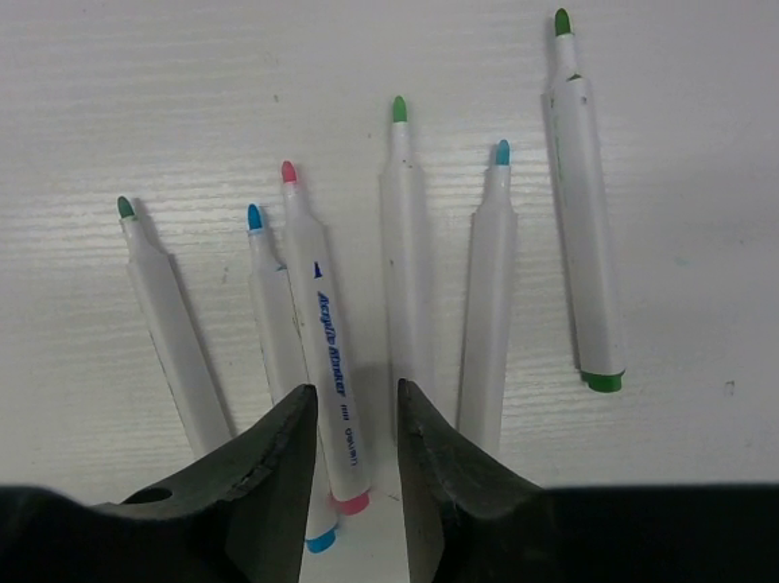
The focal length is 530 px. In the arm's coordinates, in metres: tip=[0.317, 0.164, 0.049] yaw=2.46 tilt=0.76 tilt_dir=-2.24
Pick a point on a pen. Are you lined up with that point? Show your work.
Pen: pixel (592, 276)
Where the gripper would land, going straight down: (359, 380)
Offset right in the image ≈ 0.070 m
Offset up in the image ≈ 0.032 m
Image right, in the arm's axes = (cos(yaw), sin(yaw)) = (cos(2.46), sin(2.46)) = (-0.777, 0.630)
Image up, in the arm's axes = (-sin(yaw), cos(yaw)) = (-0.630, -0.777)
Move = offset right × image right + offset up × image up = 0.070 × (-0.777, 0.630) + 0.032 × (-0.630, -0.777) = (-0.075, 0.019) m
Goal = tip + move = (0.317, 0.164) + (-0.075, 0.019) = (0.242, 0.183) m
Distance to move = √((-0.075)² + 0.019²) = 0.077 m
Lined up (within 0.02 m)? 0.077 ≥ 0.02, so no
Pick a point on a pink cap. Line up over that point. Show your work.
Pink cap: pixel (355, 505)
Where the gripper would land, going straight down: (359, 380)
Offset right in the image ≈ -0.003 m
Offset up in the image ≈ -0.041 m
Image right, in the arm's axes = (cos(yaw), sin(yaw)) = (cos(2.46), sin(2.46)) = (-0.777, 0.630)
Image up, in the arm's axes = (-sin(yaw), cos(yaw)) = (-0.630, -0.777)
Move = offset right × image right + offset up × image up = -0.003 × (-0.777, 0.630) + (-0.041) × (-0.630, -0.777) = (0.028, 0.030) m
Goal = tip + move = (0.317, 0.164) + (0.028, 0.030) = (0.345, 0.194) m
Distance to move = √(0.028² + 0.030²) = 0.041 m
Lined up before moving (within 0.02 m)? 0.041 ≥ 0.02, so no
